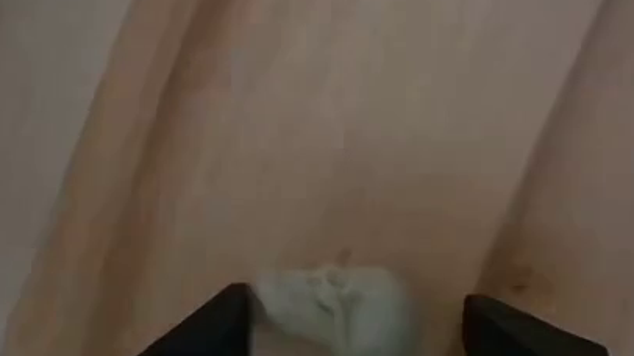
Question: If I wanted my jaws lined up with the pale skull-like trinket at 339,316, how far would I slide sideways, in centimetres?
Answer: Left 0.9 centimetres

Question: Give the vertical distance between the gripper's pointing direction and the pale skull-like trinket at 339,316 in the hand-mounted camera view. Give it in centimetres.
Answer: Up 0.5 centimetres

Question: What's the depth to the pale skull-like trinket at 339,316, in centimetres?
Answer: Approx. 10.2 centimetres

